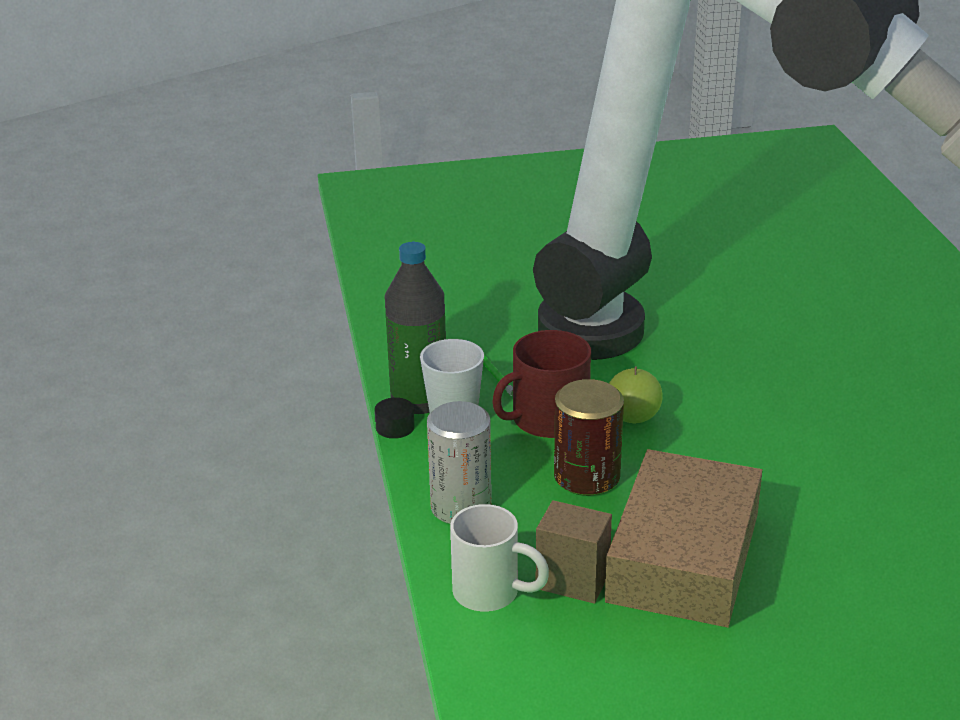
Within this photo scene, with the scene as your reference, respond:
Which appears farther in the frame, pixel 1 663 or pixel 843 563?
pixel 1 663

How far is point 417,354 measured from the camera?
168.5 centimetres

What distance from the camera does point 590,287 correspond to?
1.767 metres

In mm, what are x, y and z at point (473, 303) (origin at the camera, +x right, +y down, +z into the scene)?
(-9, -76, 1947)

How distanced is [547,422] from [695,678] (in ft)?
1.338

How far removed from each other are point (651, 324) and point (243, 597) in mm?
964

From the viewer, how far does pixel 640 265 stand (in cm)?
181.5

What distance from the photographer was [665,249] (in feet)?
6.779

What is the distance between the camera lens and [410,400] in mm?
1721

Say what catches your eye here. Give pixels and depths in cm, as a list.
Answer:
- can (458, 458): 150.0 cm
- cap (394, 417): 167.8 cm

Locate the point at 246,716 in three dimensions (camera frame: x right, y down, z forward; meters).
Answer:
(-0.361, 0.552, 2.242)

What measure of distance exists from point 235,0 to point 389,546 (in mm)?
2455

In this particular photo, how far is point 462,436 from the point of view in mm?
1487

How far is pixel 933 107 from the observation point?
55.15 inches

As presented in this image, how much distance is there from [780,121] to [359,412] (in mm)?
1796

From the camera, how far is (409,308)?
5.422 feet

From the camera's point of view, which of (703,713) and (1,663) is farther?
(1,663)

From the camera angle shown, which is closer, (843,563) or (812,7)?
(812,7)
